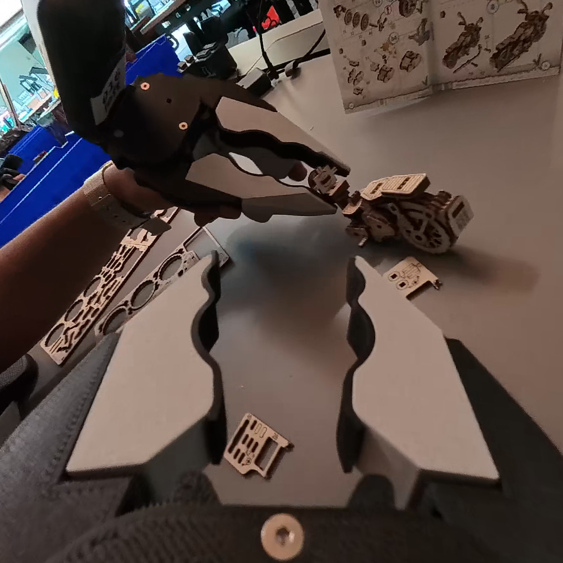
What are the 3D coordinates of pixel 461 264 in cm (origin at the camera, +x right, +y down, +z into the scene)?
(10.1, -0.9, 20.1)

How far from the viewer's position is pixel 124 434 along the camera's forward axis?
0.067 m

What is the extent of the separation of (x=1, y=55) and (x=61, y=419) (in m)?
6.413

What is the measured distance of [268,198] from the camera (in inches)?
9.29

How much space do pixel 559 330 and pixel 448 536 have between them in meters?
0.147

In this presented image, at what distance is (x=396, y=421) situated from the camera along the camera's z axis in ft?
0.228

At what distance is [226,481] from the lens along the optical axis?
20.3 cm

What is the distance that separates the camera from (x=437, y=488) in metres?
0.059

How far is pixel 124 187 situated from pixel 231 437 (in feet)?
0.684

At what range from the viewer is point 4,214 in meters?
0.688

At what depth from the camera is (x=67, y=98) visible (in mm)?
213

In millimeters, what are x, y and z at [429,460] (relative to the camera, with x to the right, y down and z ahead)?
(26, 32, 63)

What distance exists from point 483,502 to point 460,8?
32.5cm

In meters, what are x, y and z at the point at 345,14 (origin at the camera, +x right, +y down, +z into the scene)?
(0.054, -0.223, 0.306)

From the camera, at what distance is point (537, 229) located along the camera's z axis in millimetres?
189

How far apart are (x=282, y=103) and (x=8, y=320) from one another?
1.313 ft

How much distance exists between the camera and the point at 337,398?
19.6 centimetres
